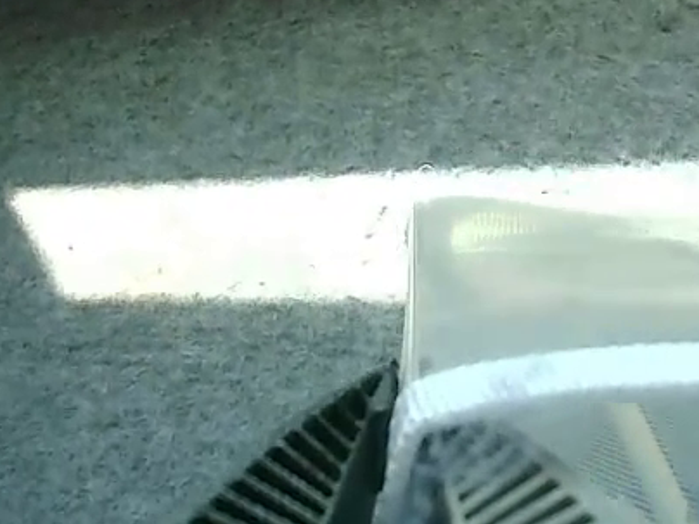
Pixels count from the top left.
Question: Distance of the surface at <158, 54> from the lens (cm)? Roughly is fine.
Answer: 39 cm

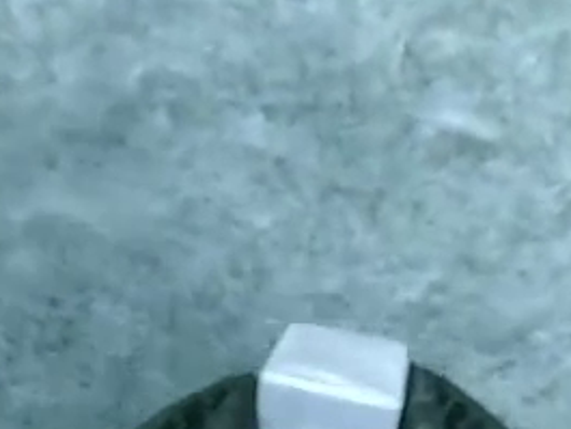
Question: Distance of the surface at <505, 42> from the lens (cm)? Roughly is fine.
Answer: 11 cm

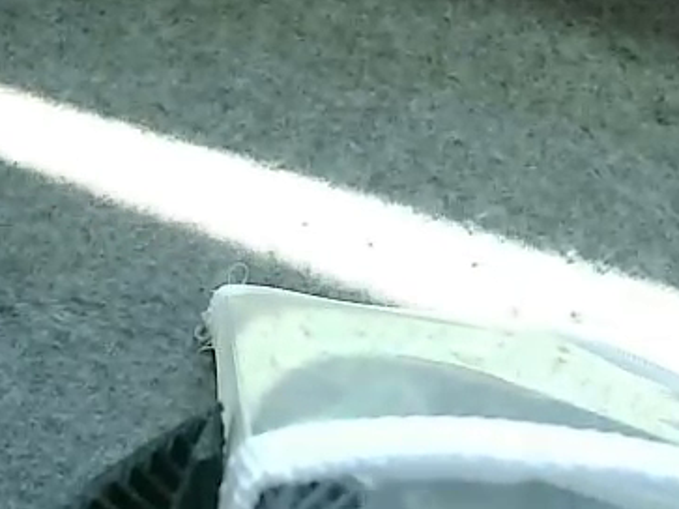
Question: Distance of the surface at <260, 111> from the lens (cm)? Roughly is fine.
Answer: 33 cm

